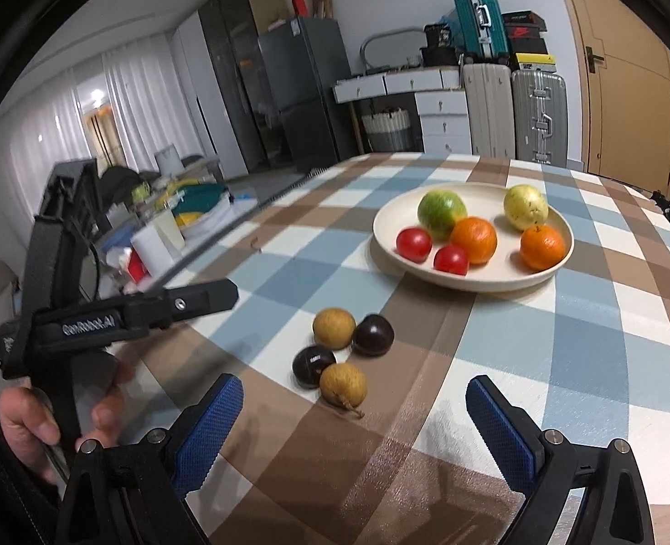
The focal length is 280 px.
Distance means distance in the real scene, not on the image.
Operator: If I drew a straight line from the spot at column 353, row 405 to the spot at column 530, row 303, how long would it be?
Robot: approx. 15.2 cm
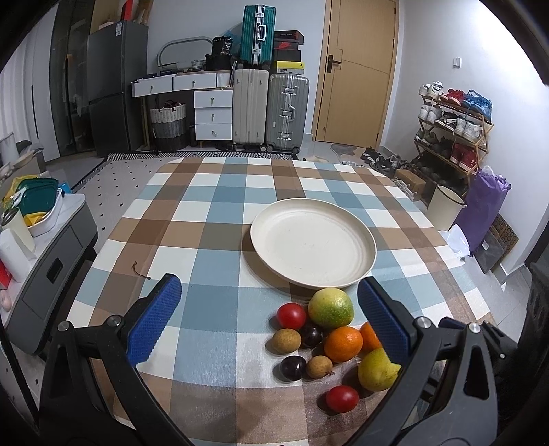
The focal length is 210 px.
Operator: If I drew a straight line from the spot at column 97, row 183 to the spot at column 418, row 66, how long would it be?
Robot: approx. 333.7 cm
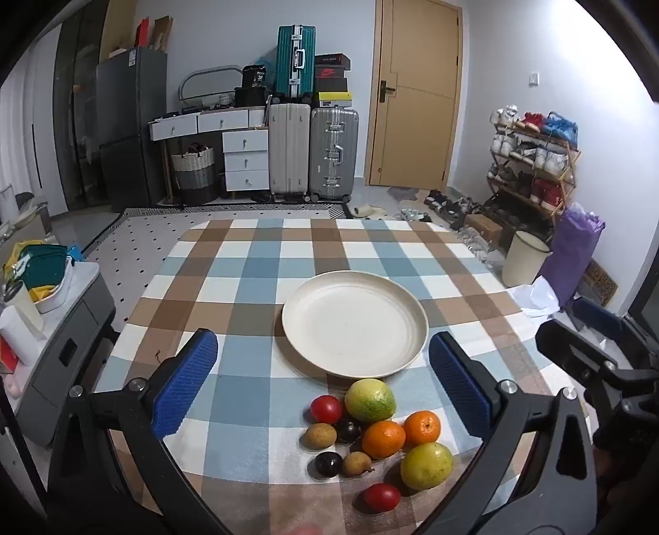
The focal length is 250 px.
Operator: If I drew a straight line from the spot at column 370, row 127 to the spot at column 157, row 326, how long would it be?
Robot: approx. 237.0 cm
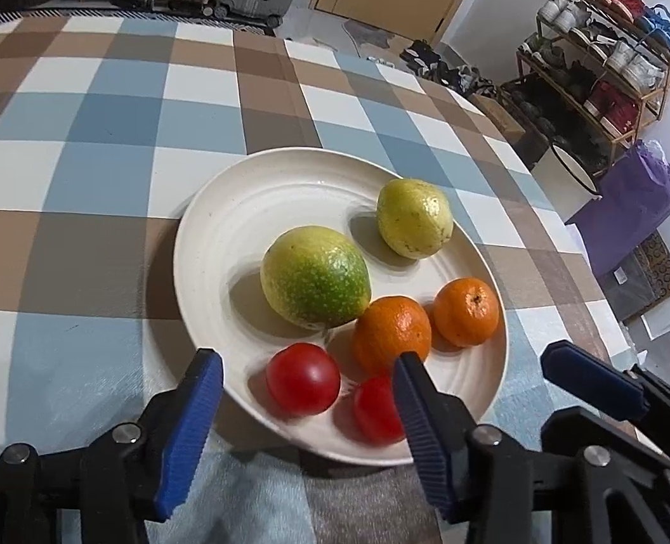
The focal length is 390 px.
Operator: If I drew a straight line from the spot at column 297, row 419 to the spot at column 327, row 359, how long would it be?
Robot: approx. 3.0 cm
